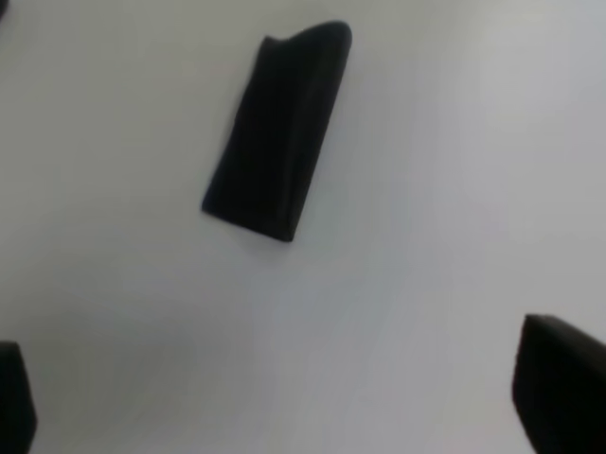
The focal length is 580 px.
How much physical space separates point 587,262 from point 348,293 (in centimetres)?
15.1

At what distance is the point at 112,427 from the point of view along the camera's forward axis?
1.174 ft

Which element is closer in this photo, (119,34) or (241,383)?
(241,383)

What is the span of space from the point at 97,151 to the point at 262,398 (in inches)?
8.48

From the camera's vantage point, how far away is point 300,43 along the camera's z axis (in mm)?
430

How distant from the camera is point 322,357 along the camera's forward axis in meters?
0.358

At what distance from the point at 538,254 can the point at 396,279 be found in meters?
0.091

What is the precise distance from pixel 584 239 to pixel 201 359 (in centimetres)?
25.4

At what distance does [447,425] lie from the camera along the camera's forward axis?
0.341 metres

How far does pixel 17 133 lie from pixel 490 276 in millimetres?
353

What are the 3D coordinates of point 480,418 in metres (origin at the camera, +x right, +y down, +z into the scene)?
(0.100, 0.104, 0.341)

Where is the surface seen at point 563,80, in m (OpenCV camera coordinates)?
(0.182, -0.113, 0.420)

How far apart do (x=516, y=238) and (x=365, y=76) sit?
16.2cm

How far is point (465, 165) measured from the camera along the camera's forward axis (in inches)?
15.67

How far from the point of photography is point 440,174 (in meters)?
0.397

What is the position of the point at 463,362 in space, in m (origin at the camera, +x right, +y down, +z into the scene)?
(0.093, 0.074, 0.350)

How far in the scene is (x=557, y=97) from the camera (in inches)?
16.32

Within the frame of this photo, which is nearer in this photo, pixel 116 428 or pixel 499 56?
pixel 116 428

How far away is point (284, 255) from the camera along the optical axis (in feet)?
1.259

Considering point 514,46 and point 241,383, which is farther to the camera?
point 514,46

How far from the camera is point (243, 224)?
391mm
